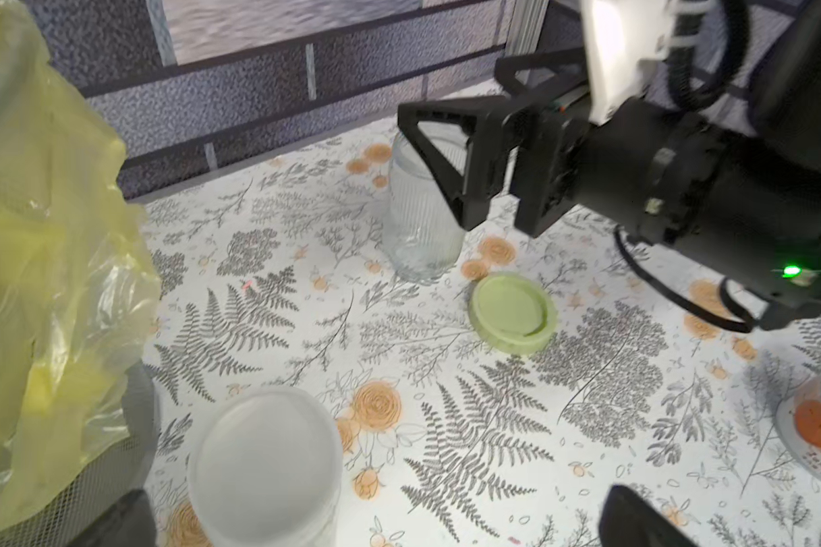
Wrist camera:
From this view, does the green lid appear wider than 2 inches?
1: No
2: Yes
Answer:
2
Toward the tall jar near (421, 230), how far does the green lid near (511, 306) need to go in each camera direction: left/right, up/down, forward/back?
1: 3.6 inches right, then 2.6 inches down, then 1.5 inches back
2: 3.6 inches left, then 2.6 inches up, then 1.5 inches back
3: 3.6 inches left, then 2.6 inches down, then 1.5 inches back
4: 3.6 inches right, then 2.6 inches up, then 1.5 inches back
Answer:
2
